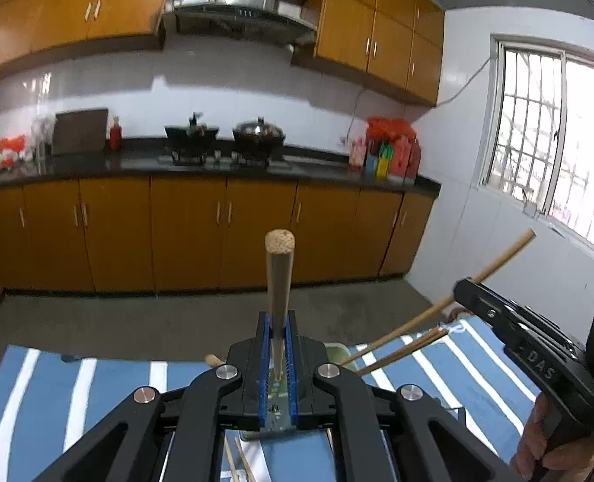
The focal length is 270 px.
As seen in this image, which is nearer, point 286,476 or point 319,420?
point 319,420

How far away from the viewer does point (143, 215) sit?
1146 millimetres

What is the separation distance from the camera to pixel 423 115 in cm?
190.7

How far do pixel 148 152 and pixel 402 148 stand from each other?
1.726m

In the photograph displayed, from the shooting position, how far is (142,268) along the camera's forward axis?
4.157 ft

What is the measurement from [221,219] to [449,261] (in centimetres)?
161.3

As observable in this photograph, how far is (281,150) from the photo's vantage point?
6.042ft

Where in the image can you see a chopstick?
(279, 274)

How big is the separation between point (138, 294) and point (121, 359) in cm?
50.6

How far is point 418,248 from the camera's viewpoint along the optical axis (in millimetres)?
2053

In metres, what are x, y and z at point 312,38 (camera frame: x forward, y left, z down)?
(1.267, -0.120, -1.221)

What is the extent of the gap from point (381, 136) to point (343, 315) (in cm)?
136.9

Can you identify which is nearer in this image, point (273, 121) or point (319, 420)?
point (319, 420)

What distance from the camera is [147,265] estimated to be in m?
1.272

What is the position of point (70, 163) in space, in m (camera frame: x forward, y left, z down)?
(1.018, 1.218, -0.446)

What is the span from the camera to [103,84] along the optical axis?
1.154 meters

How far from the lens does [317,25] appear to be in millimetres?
1228

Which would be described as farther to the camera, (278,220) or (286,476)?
(278,220)
